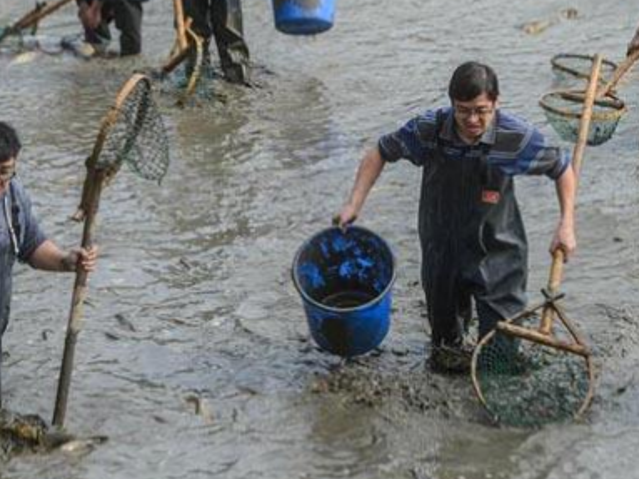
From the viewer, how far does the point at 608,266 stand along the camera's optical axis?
12976 millimetres

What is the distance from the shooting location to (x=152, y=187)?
49.7 feet

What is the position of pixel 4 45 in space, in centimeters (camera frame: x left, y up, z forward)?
(238, 146, 2004)

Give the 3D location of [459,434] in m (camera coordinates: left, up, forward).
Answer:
(-0.54, -0.76, 10.30)

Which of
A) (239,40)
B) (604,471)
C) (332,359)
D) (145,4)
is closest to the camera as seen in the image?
(604,471)

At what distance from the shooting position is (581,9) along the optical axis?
20.6 metres

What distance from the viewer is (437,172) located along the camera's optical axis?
417 inches

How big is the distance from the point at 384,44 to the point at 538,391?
29.8ft

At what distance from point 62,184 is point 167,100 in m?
2.52

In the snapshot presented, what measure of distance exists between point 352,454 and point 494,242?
3.74 ft

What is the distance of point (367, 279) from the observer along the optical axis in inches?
454

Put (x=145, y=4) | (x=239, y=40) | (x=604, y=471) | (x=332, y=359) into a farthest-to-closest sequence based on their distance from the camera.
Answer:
1. (x=145, y=4)
2. (x=239, y=40)
3. (x=332, y=359)
4. (x=604, y=471)

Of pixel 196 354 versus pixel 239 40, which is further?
pixel 239 40

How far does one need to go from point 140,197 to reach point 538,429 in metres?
5.01

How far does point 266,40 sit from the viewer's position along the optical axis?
20131 millimetres

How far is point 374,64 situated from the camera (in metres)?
18.8

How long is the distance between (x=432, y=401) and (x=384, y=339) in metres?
1.01

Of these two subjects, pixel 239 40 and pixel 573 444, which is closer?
pixel 573 444

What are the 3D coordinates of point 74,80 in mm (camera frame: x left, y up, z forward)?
(1726, 1116, 18712)

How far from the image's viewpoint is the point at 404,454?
10082 millimetres

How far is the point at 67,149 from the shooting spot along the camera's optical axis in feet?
53.6

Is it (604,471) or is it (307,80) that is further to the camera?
(307,80)

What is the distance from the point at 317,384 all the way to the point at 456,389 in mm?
583
